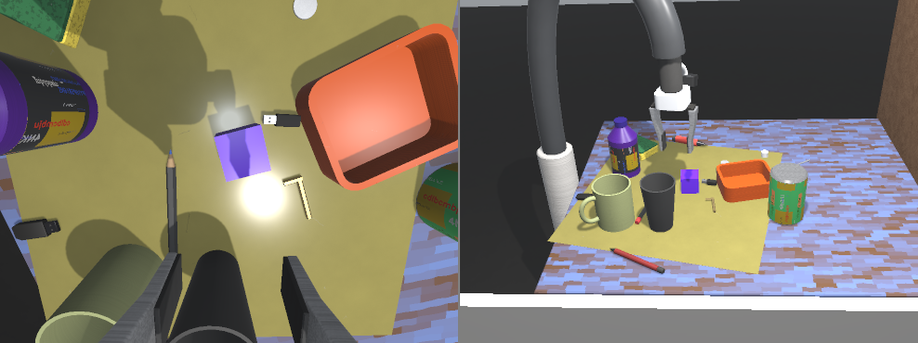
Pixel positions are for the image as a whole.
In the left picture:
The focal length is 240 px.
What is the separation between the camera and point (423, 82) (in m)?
0.217

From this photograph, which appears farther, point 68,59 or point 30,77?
point 68,59

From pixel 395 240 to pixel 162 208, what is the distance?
25.9 centimetres

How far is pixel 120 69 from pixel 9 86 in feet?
0.324

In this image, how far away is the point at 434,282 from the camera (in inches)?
10.85

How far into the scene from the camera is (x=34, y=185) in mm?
244

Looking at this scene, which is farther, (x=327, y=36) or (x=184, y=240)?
(x=184, y=240)

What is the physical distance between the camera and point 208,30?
21.1 cm

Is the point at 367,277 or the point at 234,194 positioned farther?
the point at 367,277

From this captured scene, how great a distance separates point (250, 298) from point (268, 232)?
3.46 inches

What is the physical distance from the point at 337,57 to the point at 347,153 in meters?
0.091

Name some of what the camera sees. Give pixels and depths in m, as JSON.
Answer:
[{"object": "plug", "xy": [282, 120], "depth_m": 0.219}, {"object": "bottle", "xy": [36, 105], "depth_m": 0.153}, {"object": "mug", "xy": [99, 300], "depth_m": 0.183}, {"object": "tray", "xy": [387, 109], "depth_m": 0.226}, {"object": "hex key", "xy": [301, 192], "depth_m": 0.242}, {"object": "block", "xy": [242, 151], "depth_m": 0.197}]

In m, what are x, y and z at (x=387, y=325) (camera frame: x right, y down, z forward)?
(0.196, 0.191, 0.290)

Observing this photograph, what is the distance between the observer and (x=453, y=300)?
28.2cm

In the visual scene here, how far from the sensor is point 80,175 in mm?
242

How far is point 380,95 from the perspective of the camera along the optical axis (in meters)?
0.223

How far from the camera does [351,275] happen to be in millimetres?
272

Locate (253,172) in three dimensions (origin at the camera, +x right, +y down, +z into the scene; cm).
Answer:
(2.0, 0.2, 20.1)
